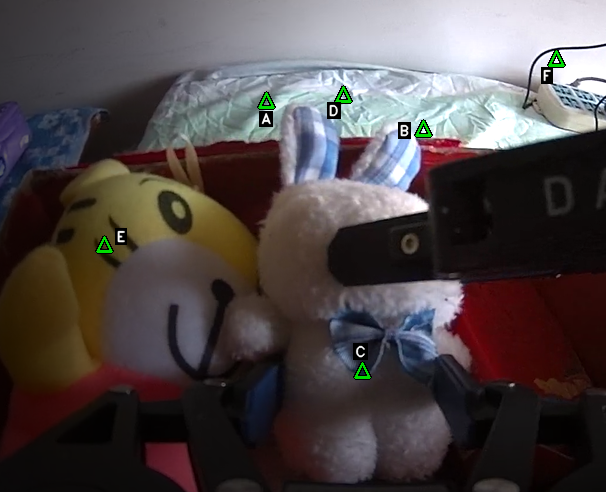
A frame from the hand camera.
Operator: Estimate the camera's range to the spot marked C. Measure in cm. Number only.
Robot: 13.6
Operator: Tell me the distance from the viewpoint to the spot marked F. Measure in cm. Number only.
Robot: 55.6
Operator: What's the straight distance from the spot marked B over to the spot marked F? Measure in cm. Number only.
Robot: 30.4
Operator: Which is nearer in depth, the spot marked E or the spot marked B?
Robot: spot marked E
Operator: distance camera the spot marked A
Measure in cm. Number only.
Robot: 50.7
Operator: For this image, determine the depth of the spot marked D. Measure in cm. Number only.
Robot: 53.1
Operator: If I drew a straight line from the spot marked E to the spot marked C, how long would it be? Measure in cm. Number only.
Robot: 9.4
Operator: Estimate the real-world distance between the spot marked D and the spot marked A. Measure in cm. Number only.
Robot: 9.9
